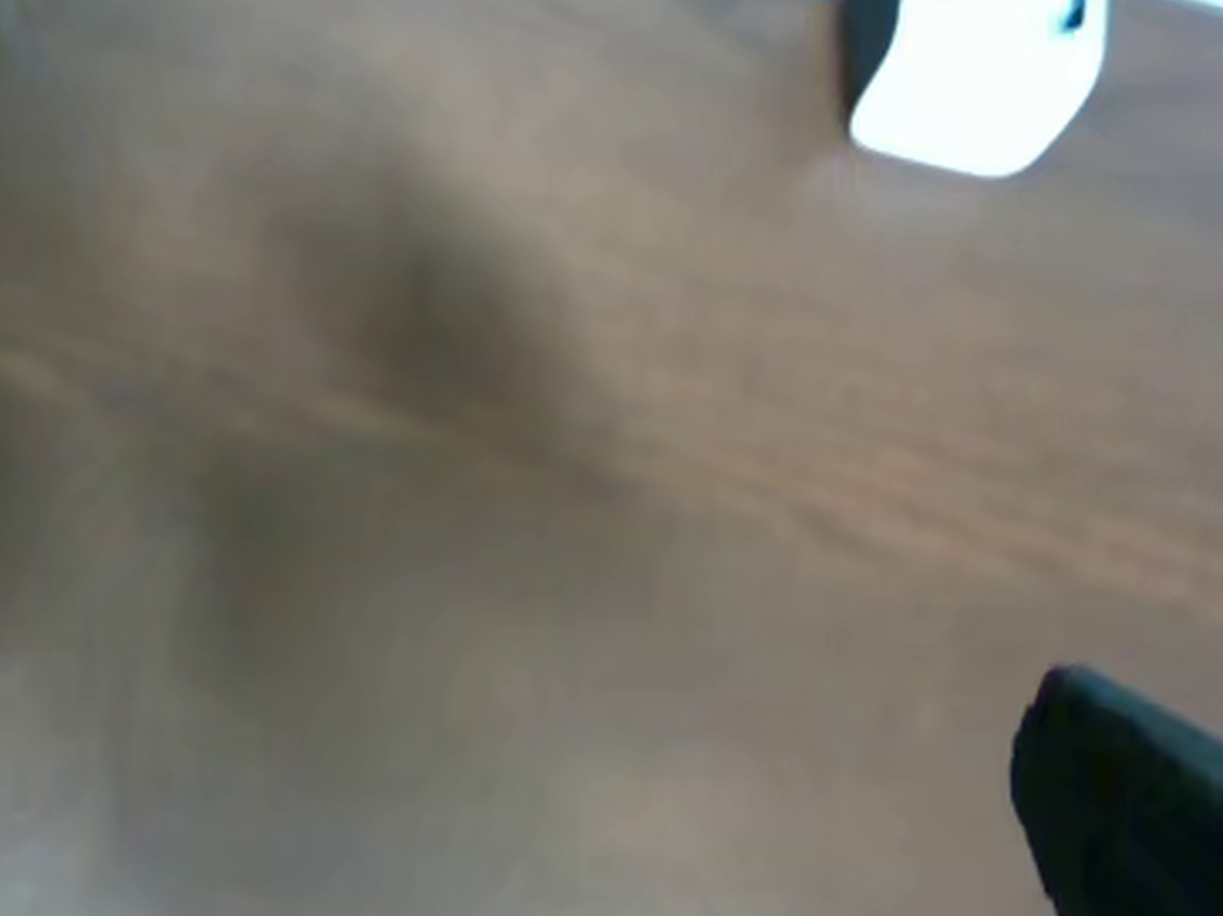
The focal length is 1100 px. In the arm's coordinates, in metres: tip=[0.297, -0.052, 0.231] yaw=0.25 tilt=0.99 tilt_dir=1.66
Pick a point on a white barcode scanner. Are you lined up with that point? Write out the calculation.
White barcode scanner: at (971, 8)
Going straight down, the gripper lands at: (265, 881)
Offset right in the image: about 0.240 m
Offset up in the image: about 0.317 m
Image right, in the arm's axes = (cos(yaw), sin(yaw)) = (cos(0.25), sin(0.25)) = (0.969, 0.247)
Image up, in the arm's axes = (-sin(yaw), cos(yaw)) = (-0.247, 0.969)
Move = offset right * image right + offset up * image up = 0.240 * (0.969, 0.247) + 0.317 * (-0.247, 0.969) = (0.154, 0.366) m
Goal = tip + move = (0.297, -0.052) + (0.154, 0.366) = (0.451, 0.314) m
Length of the move = sqrt(0.154^2 + 0.366^2) = 0.397 m
Lined up (within 0.02 m)? 0.397 >= 0.02, so no
